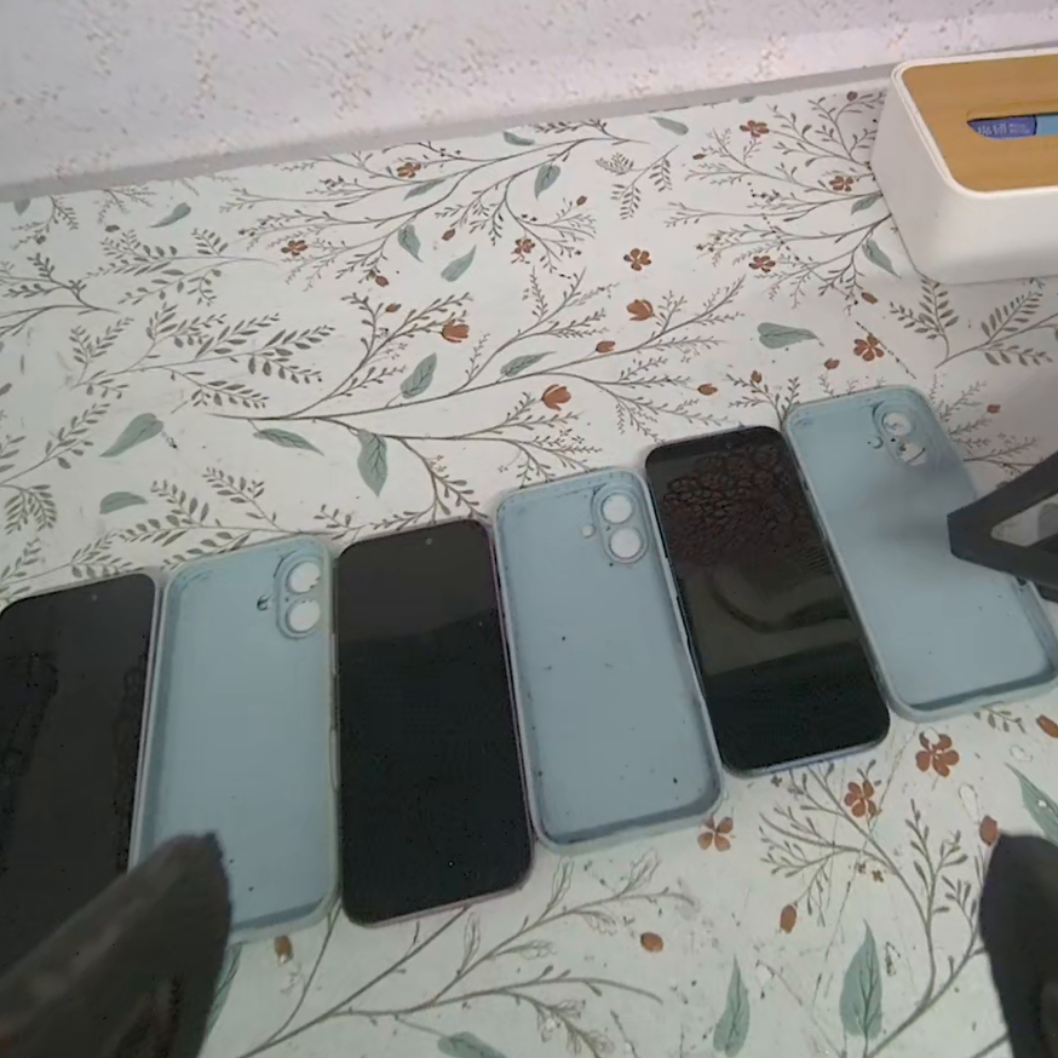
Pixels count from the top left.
- Planning a pinch grasp: is the phone at (758, 586) narrower than the 0.048 m finger gap? Format: JSON
- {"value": false}
- Could you tell me how long the phone at (758, 586) is in the real world, in m? Format: JSON
- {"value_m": 0.145}
- Estimate the distance that separates the phone at (758, 586) and the pale blue case at (959, 631). Report lengths in m. Format: JSON
- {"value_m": 0.086}
- Tell me the distance from the camera to the pale blue case at (959, 631). Report lengths in m. Format: JSON
- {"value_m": 0.346}
